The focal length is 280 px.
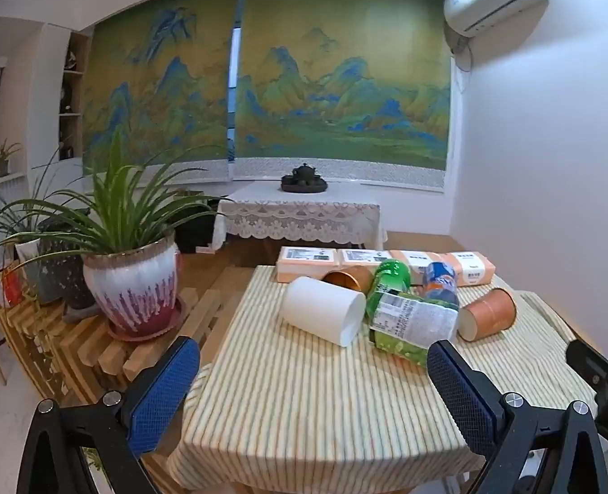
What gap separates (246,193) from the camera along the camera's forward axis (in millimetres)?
1387

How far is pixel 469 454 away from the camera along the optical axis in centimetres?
19.6

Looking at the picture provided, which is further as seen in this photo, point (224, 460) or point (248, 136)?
point (248, 136)

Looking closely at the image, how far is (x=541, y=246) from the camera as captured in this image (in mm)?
898

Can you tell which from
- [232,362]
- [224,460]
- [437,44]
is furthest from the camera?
[437,44]

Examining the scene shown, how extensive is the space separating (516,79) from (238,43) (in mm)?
1750

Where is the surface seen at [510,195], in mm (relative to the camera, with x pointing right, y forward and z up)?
(1076, 1144, 282)

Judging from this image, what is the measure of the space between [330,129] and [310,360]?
168.0cm

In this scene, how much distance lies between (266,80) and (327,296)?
5.784 feet

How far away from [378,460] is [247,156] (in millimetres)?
1878

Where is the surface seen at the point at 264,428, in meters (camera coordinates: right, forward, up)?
(-0.041, 0.231, -0.180)

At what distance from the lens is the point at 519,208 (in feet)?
3.50

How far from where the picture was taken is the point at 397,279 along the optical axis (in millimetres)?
419

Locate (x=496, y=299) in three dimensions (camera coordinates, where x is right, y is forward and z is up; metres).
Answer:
(0.293, 0.343, -0.078)

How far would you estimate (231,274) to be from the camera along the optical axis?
49.30 inches

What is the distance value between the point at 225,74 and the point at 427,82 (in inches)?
54.54

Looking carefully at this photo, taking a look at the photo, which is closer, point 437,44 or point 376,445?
point 376,445

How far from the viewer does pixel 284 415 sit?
24.9 cm

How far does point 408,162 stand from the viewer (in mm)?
1759

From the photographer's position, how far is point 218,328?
16.70 inches

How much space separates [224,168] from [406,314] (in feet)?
5.86

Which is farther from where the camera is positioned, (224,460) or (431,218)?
(431,218)

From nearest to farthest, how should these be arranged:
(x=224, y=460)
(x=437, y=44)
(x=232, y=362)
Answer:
(x=224, y=460)
(x=232, y=362)
(x=437, y=44)
